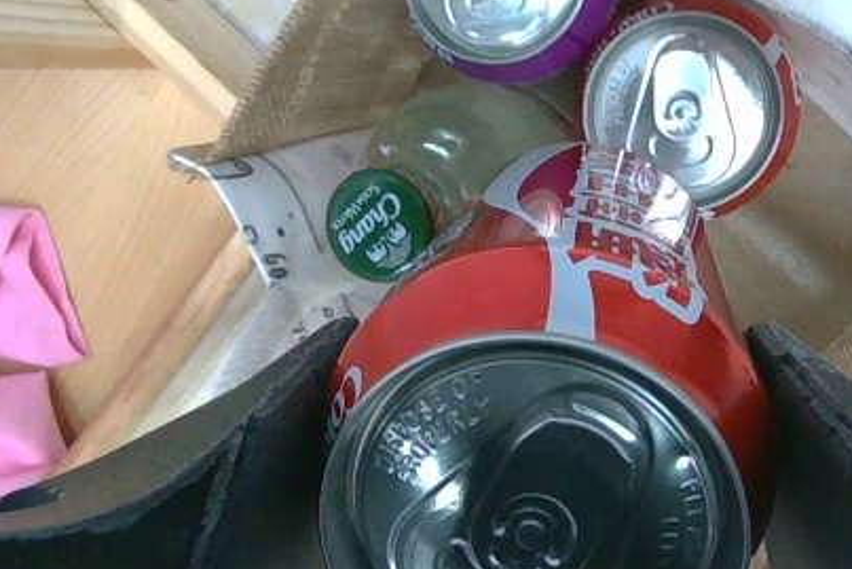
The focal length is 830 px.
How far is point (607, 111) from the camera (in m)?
0.228
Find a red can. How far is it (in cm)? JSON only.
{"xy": [550, 481], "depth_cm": 9.9}
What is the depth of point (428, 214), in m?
0.192
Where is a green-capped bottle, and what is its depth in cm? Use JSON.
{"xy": [434, 157], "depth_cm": 21.7}
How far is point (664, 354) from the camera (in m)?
0.100
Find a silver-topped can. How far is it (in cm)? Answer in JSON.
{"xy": [692, 87], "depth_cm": 22.1}
